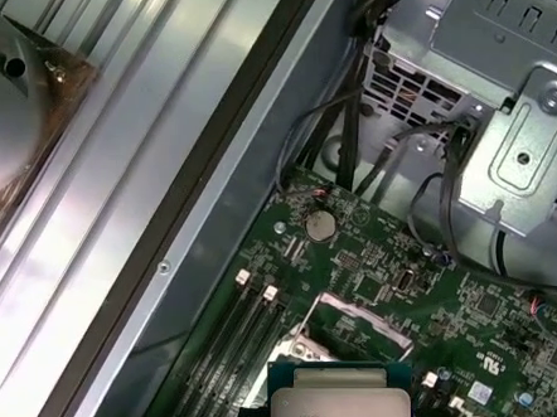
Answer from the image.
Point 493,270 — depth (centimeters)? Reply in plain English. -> From the viewpoint of this photo, point 493,270 is 33.5 cm away.
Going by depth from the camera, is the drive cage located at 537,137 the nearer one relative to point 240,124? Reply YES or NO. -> NO
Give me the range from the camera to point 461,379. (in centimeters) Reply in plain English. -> Point 461,379 is at a depth of 31.5 cm.
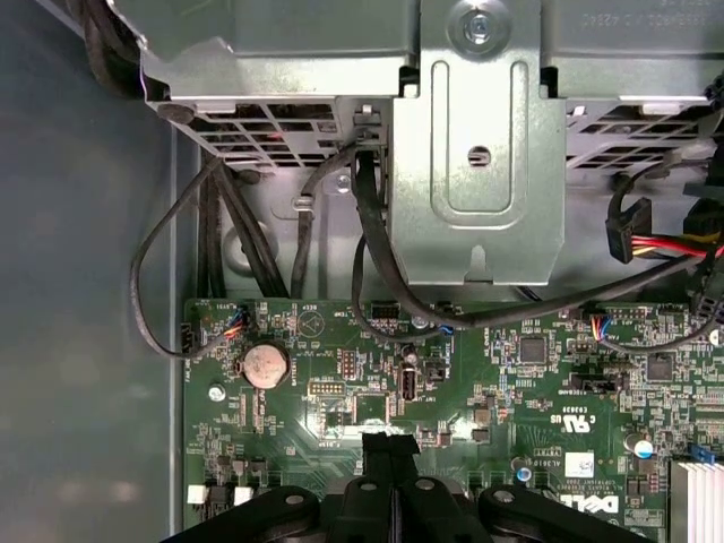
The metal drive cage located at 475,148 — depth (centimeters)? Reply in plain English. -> From the viewpoint of this photo, the metal drive cage located at 475,148 is 12.5 cm away.
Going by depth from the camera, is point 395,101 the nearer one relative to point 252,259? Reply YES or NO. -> YES
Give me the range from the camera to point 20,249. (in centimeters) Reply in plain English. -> Point 20,249 is at a depth of 11.8 cm.
